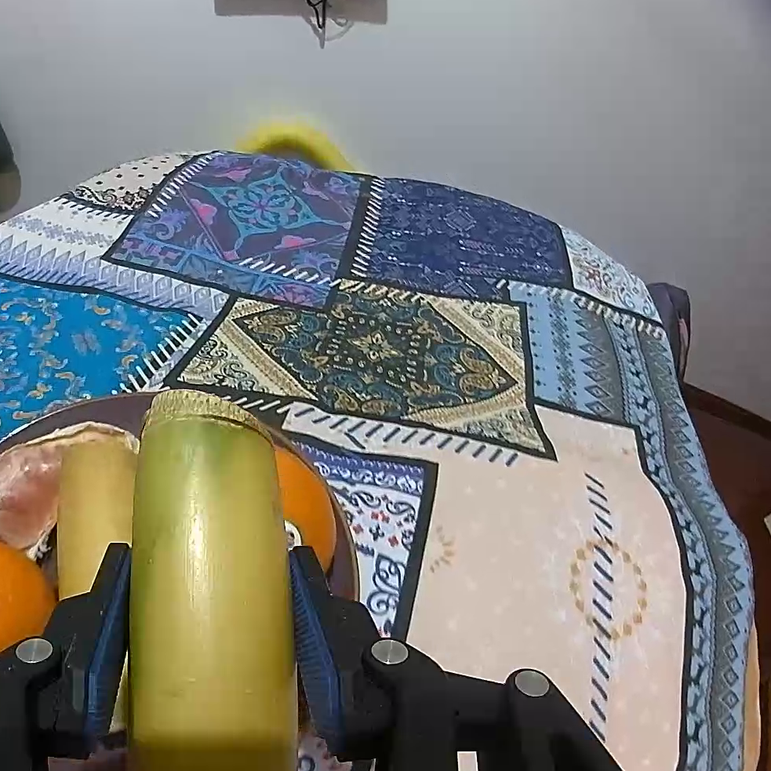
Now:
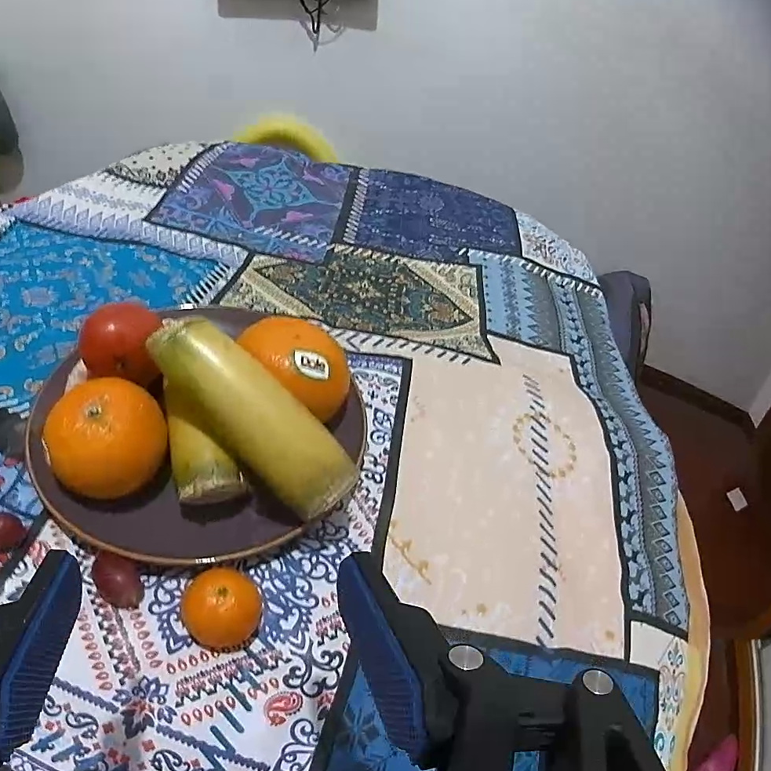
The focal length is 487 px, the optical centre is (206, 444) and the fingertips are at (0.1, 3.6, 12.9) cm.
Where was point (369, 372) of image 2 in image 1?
[375, 492]
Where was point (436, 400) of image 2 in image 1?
[469, 529]
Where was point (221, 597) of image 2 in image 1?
out of view
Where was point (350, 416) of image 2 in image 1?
[340, 574]
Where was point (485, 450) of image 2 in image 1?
[532, 606]
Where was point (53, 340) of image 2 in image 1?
out of view
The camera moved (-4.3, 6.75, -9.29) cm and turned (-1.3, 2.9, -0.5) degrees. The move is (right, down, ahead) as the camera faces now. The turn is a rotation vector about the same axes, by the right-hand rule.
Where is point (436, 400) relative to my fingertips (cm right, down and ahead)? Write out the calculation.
Match in image 1: (469, 529)
Lens distortion: too large to triangulate
Depth ≈ 30.2 cm
Right of the camera ≈ 15.6 cm
Down from the camera ≈ -3.0 cm
From the fingertips = (right, down, depth) - fingertips = (15.6, -3.0, 30.2) - (0.1, 3.6, 12.9) = (15.5, -6.6, 17.3) cm
Would the fingertips close on that exact spot? no
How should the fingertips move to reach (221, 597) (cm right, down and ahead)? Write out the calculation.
Match in image 1: out of view, so can't triangulate
Depth ≈ 19.2 cm
Right of the camera ≈ 0.6 cm
Down from the camera ≈ 6.3 cm
From the fingertips = (right, down, depth) - fingertips = (0.6, 6.3, 19.2) - (0.1, 3.6, 12.9) = (0.5, 2.7, 6.3) cm
Would the fingertips close on that exact spot? no
